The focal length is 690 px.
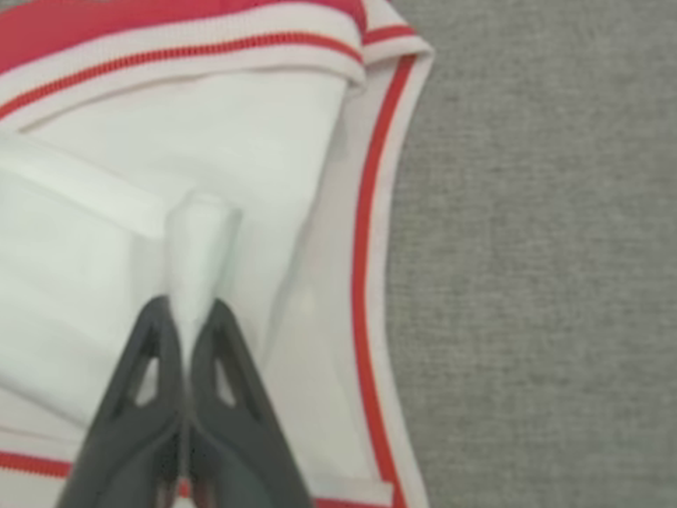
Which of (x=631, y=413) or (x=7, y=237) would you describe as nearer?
(x=7, y=237)

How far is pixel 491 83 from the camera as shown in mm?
176

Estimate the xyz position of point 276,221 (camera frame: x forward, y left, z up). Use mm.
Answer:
(138, 13, 7)

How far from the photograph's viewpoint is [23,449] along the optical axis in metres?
0.131

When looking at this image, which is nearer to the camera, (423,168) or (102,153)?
(102,153)

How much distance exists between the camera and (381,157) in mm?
167

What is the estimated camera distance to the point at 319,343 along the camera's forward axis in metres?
0.149

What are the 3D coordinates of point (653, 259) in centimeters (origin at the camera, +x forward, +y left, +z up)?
(16.4, -6.7, -0.1)

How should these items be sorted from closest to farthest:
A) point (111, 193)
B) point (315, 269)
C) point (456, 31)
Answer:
point (111, 193), point (315, 269), point (456, 31)

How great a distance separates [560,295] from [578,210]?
0.021 metres

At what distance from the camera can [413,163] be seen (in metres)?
0.169

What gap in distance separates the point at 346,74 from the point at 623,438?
3.72 inches

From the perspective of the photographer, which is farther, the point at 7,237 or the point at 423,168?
the point at 423,168

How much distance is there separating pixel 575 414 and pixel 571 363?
11mm

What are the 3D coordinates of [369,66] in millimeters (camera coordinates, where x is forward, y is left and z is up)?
(173, -7, 46)

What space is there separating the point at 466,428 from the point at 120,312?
77 mm

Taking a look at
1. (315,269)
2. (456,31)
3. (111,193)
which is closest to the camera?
(111,193)

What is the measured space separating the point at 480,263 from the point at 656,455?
5.2 centimetres

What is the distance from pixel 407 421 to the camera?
0.495ft

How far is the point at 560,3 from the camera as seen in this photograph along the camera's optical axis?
0.184 m

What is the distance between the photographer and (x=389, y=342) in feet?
0.510

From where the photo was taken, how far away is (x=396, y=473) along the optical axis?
0.471 ft
